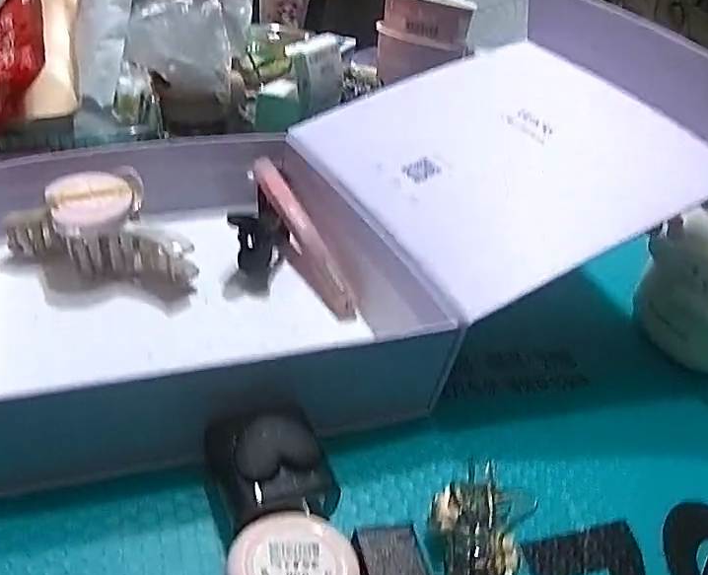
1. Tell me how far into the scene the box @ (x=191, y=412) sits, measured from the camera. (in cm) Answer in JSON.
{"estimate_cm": 23.1}
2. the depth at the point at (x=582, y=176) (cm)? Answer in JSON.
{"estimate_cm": 33.0}
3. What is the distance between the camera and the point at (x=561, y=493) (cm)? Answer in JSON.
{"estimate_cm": 28.1}
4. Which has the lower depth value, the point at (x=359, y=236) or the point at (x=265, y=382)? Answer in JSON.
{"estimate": "point at (x=265, y=382)"}
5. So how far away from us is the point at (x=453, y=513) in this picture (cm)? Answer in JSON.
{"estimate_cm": 23.2}
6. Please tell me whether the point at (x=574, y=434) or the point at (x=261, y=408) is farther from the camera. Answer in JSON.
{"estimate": "point at (x=574, y=434)"}
